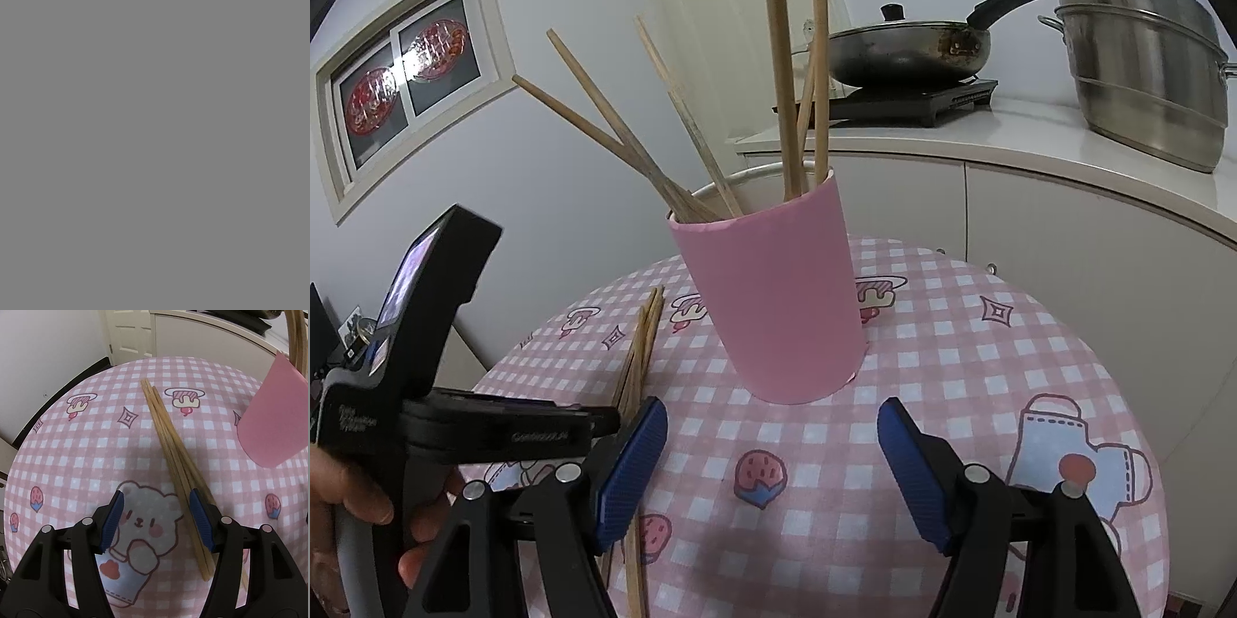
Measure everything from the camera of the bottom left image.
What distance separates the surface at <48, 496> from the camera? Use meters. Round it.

0.13m

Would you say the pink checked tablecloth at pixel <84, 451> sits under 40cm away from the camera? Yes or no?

yes

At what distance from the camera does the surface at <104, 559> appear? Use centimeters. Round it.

11cm

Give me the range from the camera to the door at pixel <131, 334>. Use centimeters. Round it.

84cm

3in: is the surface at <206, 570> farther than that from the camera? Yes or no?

yes

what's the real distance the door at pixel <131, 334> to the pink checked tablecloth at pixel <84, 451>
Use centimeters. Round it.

126cm

